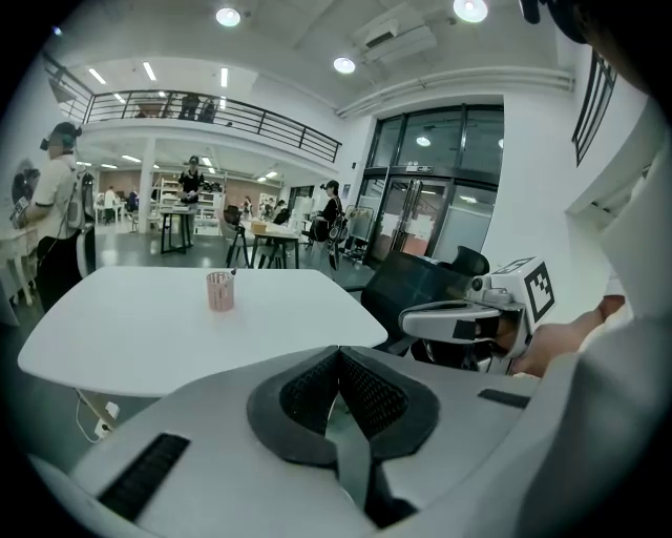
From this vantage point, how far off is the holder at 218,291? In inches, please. That's 16 in.
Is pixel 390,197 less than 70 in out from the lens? No.
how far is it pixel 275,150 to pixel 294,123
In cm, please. Around 109 cm.
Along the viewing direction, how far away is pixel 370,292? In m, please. Estimated at 1.09 m.
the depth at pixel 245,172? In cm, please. The camera is 480 cm from pixel 245,172.
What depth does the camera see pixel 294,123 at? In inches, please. About 143 in.
